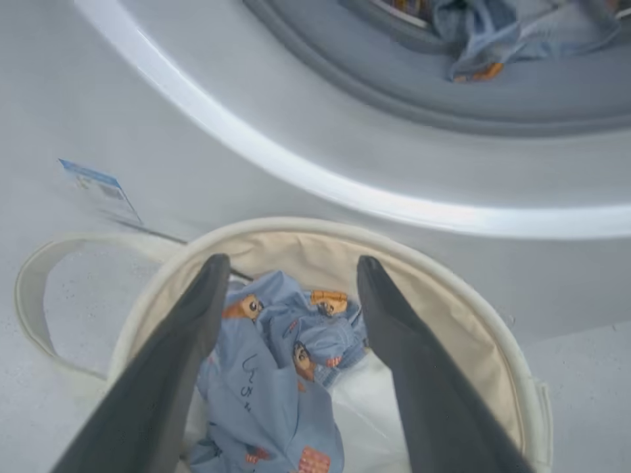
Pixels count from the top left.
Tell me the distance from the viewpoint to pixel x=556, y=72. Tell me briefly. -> It's roughly 19 centimetres from the lens.
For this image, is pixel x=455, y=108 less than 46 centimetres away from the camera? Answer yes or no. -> Yes
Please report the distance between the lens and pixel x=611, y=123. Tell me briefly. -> Pixel x=611, y=123 sits about 17 centimetres away.
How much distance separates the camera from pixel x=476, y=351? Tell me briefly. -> Estimated at 29 centimetres.
